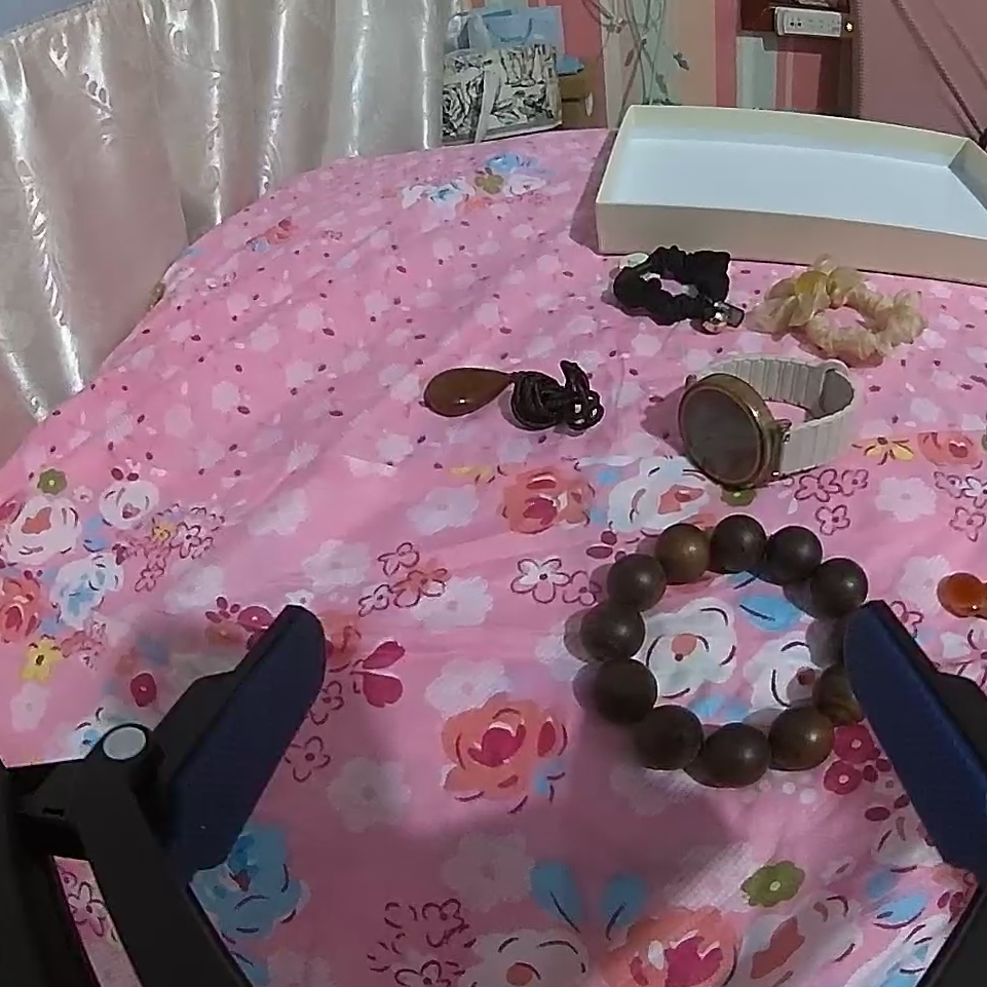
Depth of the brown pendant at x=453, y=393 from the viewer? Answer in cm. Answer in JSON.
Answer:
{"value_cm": 28.4}
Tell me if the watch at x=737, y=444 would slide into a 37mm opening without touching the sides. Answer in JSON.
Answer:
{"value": false}
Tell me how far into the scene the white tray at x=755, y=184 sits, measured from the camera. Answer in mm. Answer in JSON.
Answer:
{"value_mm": 452}
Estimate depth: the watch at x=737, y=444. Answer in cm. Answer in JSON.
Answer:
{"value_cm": 22.9}
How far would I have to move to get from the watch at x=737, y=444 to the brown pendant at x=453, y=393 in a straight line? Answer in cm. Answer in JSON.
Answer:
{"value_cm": 12.9}
